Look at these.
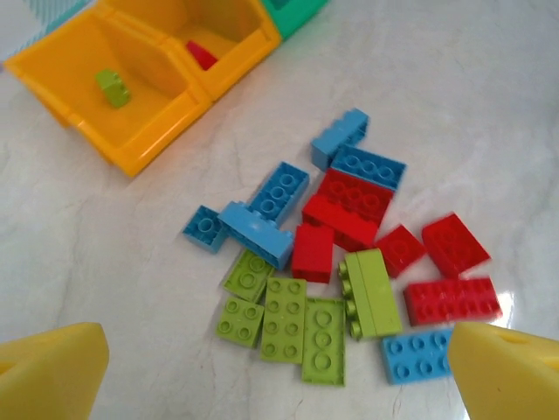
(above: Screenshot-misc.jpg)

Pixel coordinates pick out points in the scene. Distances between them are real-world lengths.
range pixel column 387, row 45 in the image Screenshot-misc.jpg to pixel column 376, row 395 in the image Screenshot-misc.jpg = 39.4 centimeters.
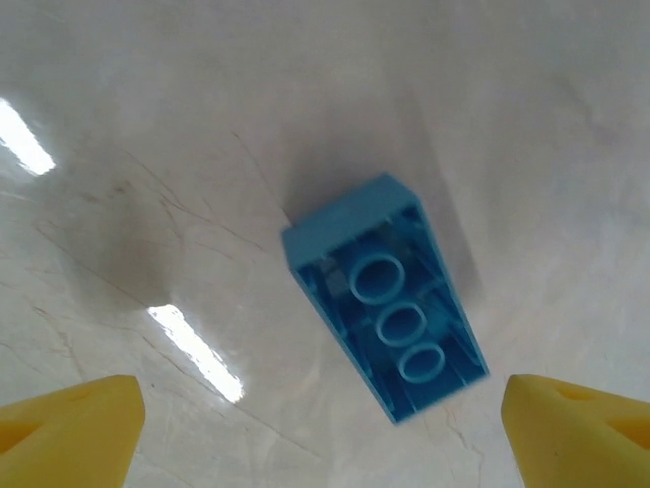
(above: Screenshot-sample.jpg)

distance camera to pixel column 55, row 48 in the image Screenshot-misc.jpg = 37.5 centimeters.
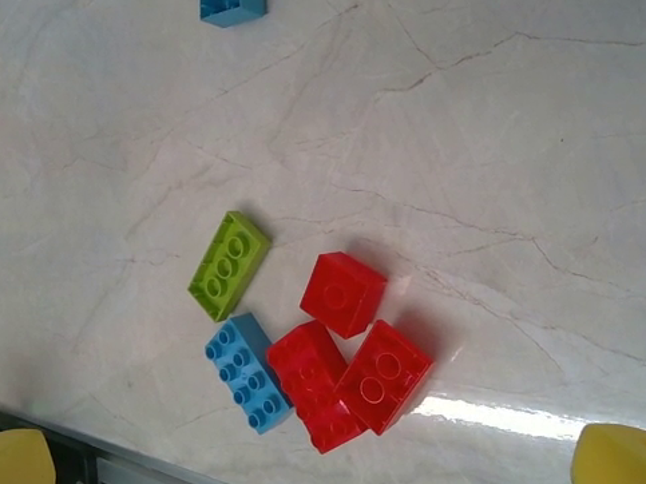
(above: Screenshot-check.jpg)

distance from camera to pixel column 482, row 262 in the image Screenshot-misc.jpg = 26.8 centimeters.
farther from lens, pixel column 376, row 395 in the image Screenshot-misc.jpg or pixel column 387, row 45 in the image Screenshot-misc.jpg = Pixel column 387, row 45 in the image Screenshot-misc.jpg.
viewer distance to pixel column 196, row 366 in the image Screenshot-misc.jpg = 27.2 centimeters.
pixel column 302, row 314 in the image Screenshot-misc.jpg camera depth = 26.5 centimeters.
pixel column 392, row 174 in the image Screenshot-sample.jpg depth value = 10.7 centimeters.
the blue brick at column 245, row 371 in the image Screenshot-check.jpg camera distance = 30.3 centimeters.
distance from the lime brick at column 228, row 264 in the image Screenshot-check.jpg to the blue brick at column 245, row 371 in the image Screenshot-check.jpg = 6.5 centimeters.
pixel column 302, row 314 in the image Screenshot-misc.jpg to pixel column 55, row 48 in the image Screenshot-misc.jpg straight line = 38.6 centimeters.
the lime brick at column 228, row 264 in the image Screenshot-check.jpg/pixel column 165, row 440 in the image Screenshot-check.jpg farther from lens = Pixel column 165, row 440 in the image Screenshot-check.jpg.
